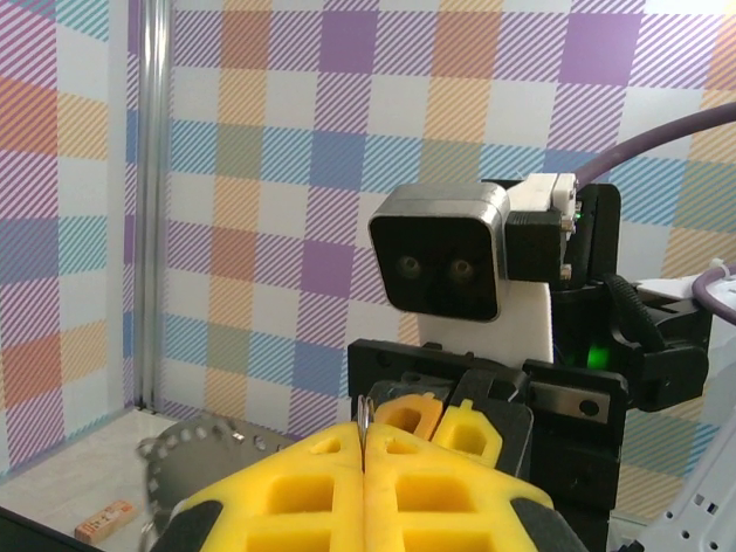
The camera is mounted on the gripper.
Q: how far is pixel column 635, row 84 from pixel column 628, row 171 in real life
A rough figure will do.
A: 11cm
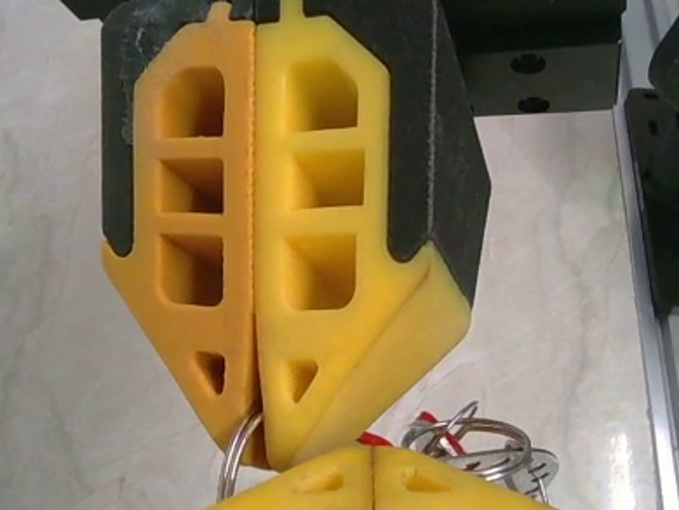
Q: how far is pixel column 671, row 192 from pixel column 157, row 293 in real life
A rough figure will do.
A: 41cm
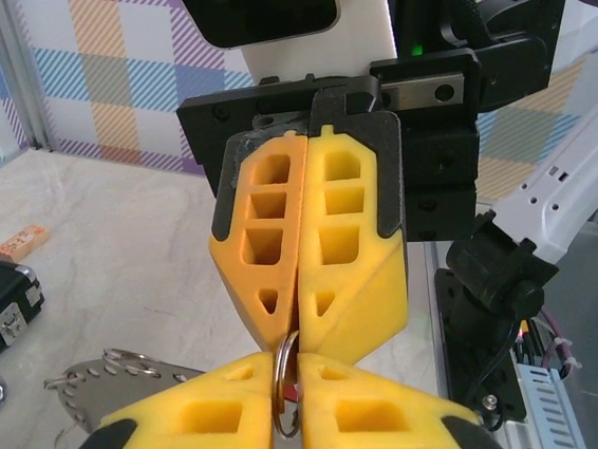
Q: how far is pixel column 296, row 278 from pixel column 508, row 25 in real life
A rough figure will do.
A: 18cm
